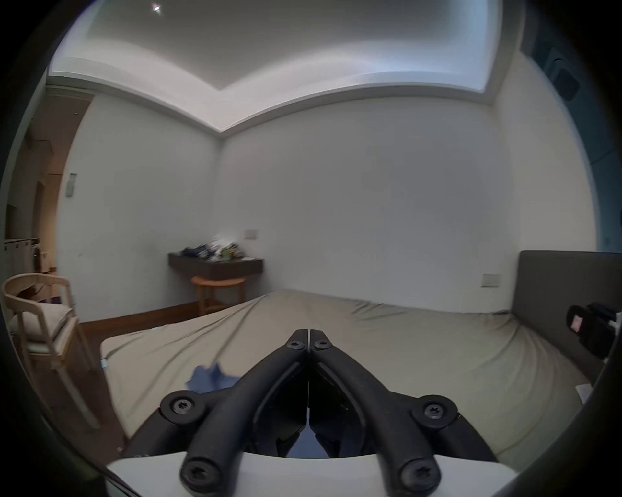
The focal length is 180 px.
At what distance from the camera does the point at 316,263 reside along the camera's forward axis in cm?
155.2

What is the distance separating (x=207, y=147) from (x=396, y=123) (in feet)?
7.525

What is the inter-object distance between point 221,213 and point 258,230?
70.2cm

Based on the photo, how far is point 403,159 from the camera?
1.226m

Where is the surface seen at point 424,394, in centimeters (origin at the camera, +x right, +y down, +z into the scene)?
(35.7, 46.1, 38.9)

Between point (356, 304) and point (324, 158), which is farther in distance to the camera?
point (324, 158)

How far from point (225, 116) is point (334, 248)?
2330 mm

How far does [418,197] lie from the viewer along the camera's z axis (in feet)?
3.911

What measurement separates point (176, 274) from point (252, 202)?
124.4 centimetres

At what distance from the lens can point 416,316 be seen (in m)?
1.060

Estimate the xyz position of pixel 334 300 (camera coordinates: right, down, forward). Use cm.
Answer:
(17.8, 39.8, 140.5)

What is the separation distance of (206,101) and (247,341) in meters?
2.676

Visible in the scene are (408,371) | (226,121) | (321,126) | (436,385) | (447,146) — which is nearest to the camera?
(436,385)

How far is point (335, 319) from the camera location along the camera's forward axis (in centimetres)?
103.6

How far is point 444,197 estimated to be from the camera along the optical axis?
1.101 m

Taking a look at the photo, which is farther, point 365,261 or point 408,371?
point 365,261

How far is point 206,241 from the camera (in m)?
2.148

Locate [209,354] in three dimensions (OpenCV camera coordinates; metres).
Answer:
(-0.394, 0.407, 0.567)

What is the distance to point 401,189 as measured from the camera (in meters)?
1.245

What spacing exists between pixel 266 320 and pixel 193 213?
1.778 meters

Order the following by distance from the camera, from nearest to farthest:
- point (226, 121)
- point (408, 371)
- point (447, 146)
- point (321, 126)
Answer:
point (408, 371)
point (447, 146)
point (321, 126)
point (226, 121)

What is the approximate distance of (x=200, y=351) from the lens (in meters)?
0.570

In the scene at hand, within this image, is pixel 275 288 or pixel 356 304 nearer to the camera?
pixel 356 304
